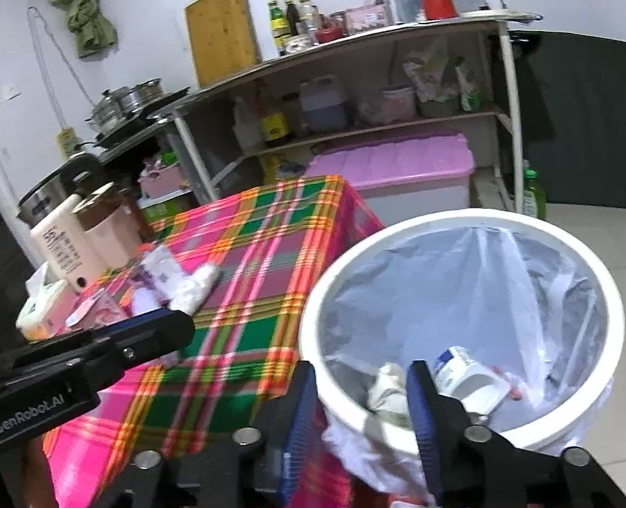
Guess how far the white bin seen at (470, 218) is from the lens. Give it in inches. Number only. 11.9
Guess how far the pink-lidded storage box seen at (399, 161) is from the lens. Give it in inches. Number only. 37.5
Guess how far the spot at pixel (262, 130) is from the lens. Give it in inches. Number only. 49.9
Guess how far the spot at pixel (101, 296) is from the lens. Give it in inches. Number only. 13.6
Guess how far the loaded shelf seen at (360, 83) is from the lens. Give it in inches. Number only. 46.3
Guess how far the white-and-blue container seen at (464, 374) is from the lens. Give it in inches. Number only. 10.2
